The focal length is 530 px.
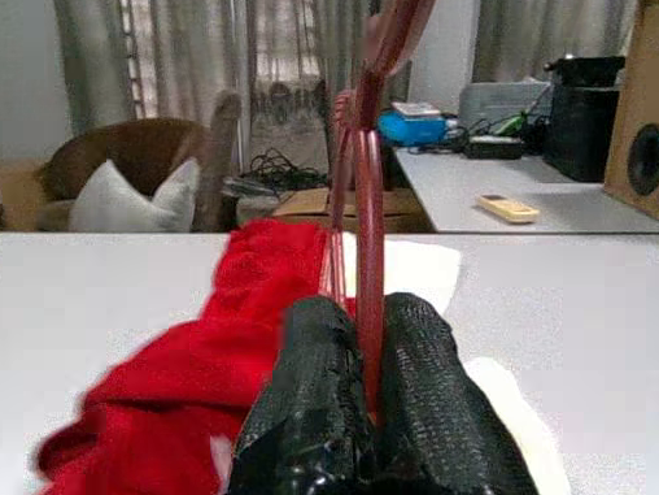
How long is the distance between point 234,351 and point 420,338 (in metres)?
0.209

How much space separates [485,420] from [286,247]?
0.490 metres

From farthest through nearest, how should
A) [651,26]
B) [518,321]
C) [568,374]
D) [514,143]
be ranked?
[514,143]
[651,26]
[518,321]
[568,374]

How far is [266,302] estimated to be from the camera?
40.9cm

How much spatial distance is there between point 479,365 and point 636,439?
113mm

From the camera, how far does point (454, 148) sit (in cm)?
134.6

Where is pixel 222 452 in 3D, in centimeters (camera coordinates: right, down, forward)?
(-5.3, 10.1, 25.4)

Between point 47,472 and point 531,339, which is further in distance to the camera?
point 531,339

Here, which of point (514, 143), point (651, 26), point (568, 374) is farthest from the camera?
point (514, 143)

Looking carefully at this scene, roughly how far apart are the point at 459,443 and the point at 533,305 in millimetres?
510

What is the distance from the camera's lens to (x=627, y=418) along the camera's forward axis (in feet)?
1.201

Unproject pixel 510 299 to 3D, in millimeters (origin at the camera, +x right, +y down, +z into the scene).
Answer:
(187, 54, 545)

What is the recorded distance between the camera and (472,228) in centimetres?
78.2

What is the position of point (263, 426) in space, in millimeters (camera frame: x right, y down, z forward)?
(-8, 22, 63)

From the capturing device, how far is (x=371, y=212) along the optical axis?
86mm

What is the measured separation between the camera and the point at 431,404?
6.5 centimetres

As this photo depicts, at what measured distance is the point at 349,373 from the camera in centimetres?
7.0

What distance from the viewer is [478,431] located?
0.202ft

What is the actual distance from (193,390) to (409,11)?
0.728 ft

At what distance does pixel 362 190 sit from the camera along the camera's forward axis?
87 millimetres

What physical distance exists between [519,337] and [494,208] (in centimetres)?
39.9

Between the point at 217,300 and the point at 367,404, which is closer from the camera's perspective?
the point at 367,404

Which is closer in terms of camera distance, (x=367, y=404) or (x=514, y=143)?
(x=367, y=404)
